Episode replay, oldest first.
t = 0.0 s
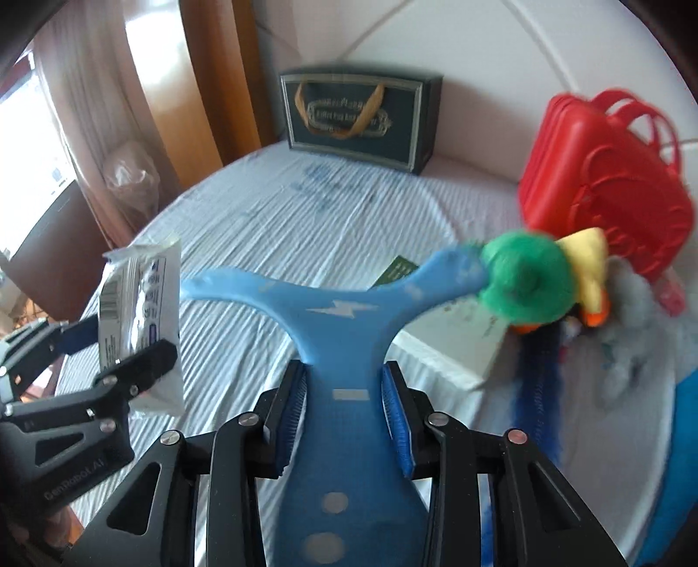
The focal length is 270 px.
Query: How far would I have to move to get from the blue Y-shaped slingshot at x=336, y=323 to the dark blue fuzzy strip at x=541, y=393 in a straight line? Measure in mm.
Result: roughly 218 mm
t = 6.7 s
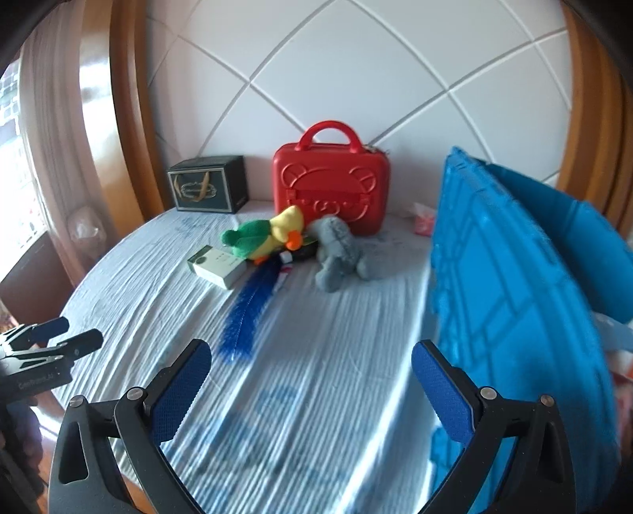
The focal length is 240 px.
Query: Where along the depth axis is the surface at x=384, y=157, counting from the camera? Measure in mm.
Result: Depth: 496 mm.
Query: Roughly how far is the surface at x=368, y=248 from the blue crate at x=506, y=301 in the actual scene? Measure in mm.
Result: Around 455 mm.
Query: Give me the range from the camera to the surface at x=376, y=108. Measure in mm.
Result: The depth is 541 mm.
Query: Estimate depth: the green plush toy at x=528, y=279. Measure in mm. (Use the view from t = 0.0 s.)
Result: Somewhere near 174 mm.
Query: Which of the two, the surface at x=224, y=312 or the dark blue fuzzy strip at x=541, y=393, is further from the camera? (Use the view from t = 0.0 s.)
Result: The surface at x=224, y=312 lies farther out.
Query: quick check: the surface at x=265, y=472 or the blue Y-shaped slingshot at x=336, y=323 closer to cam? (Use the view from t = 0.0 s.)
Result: The surface at x=265, y=472.
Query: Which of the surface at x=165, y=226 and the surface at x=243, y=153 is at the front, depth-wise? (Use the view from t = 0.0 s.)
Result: Looks like the surface at x=165, y=226.
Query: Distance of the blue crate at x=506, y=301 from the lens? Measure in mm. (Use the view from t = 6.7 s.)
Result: I'd say 139 mm.
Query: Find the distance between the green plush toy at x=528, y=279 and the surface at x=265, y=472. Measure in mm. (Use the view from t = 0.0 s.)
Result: About 211 mm.
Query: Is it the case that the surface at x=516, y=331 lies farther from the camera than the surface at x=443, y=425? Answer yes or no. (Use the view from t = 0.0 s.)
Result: Yes.
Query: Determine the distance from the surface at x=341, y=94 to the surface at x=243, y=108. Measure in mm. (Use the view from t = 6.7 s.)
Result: 308 mm
